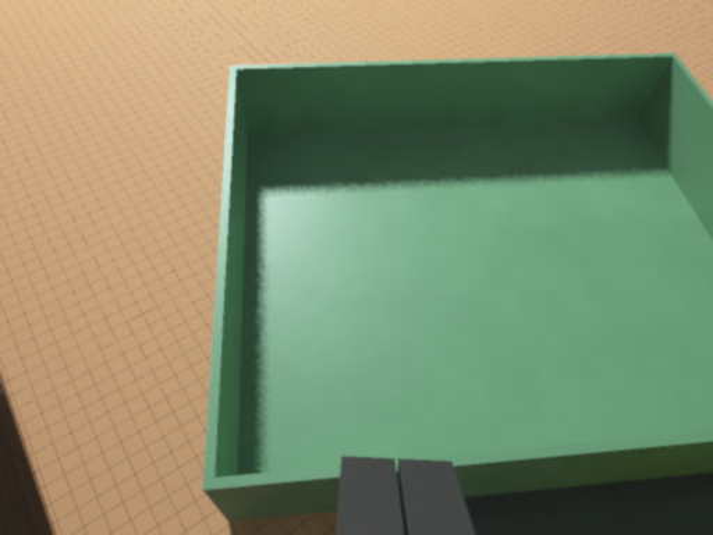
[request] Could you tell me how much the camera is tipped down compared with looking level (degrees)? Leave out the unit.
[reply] 54
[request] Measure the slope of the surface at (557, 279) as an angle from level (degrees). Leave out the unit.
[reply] 0
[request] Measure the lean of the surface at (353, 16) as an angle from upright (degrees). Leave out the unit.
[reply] 90
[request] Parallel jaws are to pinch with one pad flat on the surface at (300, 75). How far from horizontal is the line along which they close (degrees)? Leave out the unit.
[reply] 0
